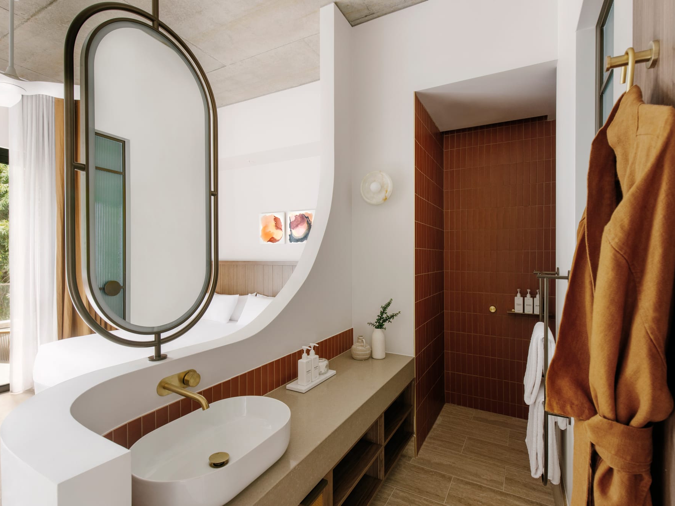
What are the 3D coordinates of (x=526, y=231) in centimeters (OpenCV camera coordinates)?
(146, -16, 286)

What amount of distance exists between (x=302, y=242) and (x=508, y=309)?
6.45 feet

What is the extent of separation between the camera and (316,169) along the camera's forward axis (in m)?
3.69

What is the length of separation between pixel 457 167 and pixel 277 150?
1761 millimetres

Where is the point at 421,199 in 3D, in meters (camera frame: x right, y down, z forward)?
(0.57, -0.36, 2.49)

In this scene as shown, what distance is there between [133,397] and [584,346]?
129 cm

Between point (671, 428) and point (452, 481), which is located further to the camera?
point (452, 481)

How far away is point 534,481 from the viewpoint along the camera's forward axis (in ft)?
6.92

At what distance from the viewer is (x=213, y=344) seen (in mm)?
1561

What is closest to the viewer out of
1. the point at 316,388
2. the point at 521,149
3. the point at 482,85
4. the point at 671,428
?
the point at 671,428

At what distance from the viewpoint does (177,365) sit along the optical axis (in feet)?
4.52

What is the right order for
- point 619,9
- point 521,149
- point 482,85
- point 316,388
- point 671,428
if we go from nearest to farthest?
point 671,428 < point 619,9 < point 316,388 < point 482,85 < point 521,149

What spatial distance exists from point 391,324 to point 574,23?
71.5 inches

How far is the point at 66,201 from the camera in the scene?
1.08 metres

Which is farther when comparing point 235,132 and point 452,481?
point 235,132

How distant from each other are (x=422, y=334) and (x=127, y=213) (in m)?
1.95

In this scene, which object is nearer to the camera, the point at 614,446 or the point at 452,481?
the point at 614,446

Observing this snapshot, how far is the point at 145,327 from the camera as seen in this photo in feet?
4.41

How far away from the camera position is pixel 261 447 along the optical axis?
1.10 m

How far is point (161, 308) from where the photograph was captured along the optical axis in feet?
4.67

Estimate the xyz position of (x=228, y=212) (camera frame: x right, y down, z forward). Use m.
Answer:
(-1.25, -0.47, 4.28)

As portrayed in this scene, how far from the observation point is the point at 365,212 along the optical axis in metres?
2.51

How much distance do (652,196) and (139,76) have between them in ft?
5.11
